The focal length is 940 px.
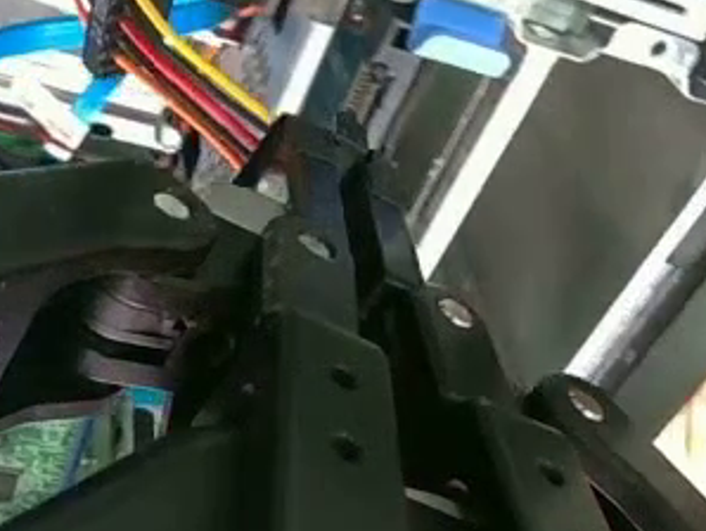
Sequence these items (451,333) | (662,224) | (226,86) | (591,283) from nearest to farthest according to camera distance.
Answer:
(451,333) < (226,86) < (662,224) < (591,283)

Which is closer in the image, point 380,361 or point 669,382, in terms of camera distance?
point 380,361

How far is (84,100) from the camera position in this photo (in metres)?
0.26

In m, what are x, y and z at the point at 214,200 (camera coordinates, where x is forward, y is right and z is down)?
(0.130, -0.019, -0.009)

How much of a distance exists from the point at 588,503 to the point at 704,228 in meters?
0.11

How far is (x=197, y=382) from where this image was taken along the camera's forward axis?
0.381ft

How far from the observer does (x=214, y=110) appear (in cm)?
16.4

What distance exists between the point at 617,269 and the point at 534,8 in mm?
72

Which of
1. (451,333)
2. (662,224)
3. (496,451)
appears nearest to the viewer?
(496,451)

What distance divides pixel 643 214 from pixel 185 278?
0.13 metres

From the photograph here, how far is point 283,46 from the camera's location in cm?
19.0

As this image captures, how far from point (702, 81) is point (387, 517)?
0.13 m

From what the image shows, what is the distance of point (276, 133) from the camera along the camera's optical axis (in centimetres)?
15.5

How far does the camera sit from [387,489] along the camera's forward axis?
0.272ft

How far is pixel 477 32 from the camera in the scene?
164 millimetres

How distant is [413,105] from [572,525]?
103mm

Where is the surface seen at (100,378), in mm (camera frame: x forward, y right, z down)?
(109, -30, 13)

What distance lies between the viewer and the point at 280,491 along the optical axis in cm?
7.6

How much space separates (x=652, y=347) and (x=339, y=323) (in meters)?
0.11

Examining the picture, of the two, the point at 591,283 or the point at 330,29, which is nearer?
the point at 330,29

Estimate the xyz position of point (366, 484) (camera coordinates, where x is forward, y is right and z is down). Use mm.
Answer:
(82, 1, 19)

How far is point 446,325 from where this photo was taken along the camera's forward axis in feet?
0.42
